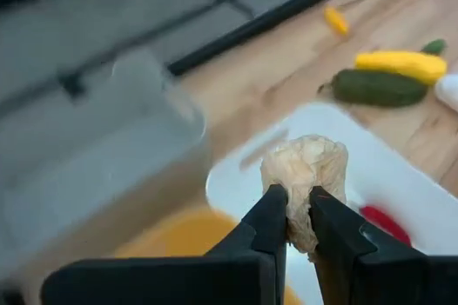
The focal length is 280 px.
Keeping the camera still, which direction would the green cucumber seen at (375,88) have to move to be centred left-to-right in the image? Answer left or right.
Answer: Left
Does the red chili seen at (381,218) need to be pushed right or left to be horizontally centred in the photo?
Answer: Left
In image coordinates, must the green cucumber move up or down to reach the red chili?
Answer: Down
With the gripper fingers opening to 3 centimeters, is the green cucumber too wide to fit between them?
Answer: Yep
